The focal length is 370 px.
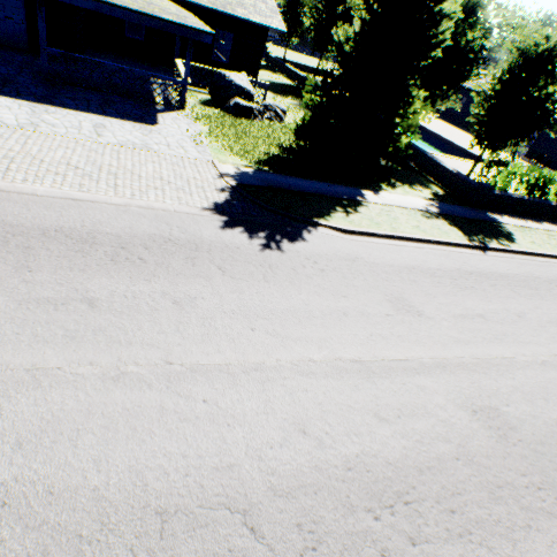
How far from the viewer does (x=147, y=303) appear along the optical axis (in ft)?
18.6

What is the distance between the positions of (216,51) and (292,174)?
29.9m

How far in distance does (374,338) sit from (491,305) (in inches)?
165

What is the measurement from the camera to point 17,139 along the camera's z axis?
8814 mm

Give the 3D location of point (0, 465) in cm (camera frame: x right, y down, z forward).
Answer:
(-266, 179, 333)

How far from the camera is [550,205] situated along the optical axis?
1697 centimetres

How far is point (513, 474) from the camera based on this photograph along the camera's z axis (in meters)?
5.15

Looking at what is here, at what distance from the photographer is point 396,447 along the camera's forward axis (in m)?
4.91

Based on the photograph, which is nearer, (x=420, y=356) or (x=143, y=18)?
(x=420, y=356)

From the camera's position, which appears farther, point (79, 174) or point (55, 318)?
point (79, 174)

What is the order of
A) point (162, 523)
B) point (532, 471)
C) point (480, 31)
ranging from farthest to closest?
1. point (480, 31)
2. point (532, 471)
3. point (162, 523)

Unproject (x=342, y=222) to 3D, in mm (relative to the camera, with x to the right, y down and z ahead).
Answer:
(1732, -1511, 10286)

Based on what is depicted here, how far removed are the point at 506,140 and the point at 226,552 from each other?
1720cm

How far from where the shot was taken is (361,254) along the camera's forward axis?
9.29 m

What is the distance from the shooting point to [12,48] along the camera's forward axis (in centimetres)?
1561

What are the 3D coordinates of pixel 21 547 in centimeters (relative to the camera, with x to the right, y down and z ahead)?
(-216, 226, 292)

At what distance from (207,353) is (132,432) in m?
1.51

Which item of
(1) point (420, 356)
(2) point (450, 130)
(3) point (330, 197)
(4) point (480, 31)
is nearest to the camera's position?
(1) point (420, 356)

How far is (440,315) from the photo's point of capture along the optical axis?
314 inches

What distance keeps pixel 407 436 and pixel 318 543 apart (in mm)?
2055

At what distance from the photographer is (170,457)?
389 centimetres

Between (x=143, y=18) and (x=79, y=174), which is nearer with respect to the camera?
(x=79, y=174)

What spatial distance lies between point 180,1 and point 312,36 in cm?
1425
